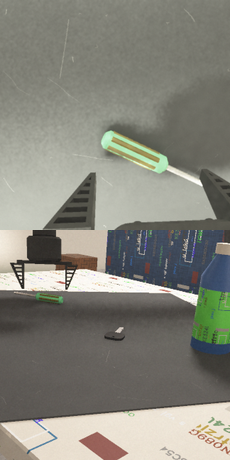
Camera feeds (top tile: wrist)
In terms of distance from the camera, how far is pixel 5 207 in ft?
0.617

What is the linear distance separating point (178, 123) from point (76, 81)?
8.7 centimetres

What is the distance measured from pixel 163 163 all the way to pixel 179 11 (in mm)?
111

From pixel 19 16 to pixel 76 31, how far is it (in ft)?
0.132

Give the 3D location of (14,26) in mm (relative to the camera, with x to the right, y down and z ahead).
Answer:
(-69, -61, 141)

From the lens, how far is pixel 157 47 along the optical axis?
0.147m

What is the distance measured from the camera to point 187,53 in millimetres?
149

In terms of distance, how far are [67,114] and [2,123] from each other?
53 mm

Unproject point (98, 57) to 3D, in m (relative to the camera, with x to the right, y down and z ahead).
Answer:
(-0.012, -0.042, 0.148)

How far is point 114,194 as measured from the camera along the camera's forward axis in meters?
0.186

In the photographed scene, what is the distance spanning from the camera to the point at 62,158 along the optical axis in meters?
0.173

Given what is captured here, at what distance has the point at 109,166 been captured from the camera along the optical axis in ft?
0.579

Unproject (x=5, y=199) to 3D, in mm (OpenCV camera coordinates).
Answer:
(-99, 76, 185)

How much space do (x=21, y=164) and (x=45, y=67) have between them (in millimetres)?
86

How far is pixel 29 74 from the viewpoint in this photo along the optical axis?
15.1 cm

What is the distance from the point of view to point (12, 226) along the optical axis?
195 millimetres

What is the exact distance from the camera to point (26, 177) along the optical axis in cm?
17.9
